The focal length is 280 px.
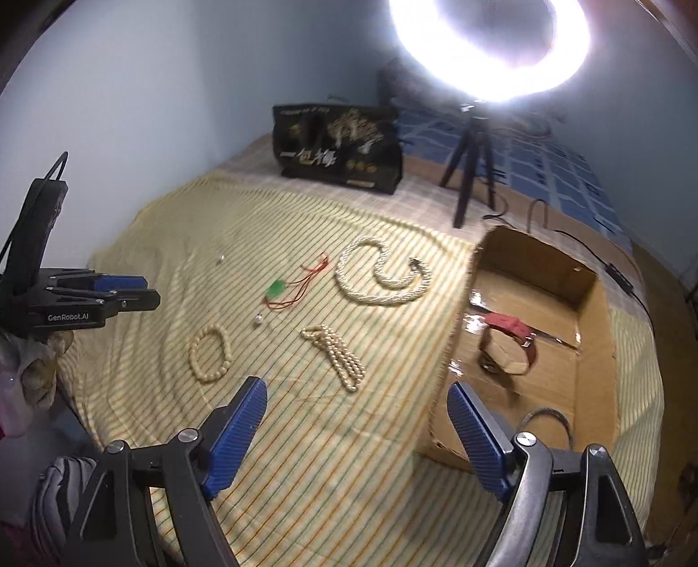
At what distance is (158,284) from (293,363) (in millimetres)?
239

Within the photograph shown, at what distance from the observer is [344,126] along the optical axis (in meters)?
0.41

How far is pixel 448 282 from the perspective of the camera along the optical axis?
317 mm

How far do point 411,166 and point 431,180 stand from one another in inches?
2.70

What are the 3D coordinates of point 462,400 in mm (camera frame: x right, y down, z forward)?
(44, 44, 94)

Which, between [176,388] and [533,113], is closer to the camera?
[176,388]

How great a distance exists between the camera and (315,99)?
29.77 inches

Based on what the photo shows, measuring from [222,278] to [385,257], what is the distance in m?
0.21

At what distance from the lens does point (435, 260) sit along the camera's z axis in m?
0.34

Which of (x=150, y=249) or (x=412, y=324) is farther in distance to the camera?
(x=150, y=249)

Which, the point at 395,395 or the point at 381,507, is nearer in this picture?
the point at 381,507

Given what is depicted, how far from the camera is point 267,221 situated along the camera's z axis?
0.41m

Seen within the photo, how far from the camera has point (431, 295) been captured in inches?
11.98

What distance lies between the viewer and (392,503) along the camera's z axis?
16.5 centimetres

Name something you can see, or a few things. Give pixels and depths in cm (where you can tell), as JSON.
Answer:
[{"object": "black gift bag", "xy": [337, 147], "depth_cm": 43.8}, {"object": "cardboard box", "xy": [593, 307], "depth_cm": 23.9}, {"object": "long twisted pearl necklace", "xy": [383, 278]}, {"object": "tripod", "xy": [473, 158], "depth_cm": 35.8}, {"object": "red watch", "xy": [509, 346]}, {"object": "small pearl strand", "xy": [337, 355]}]

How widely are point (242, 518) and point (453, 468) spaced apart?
18.2 centimetres

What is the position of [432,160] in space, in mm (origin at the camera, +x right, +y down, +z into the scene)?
(196, -296, 597)

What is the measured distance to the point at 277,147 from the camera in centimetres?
47.3
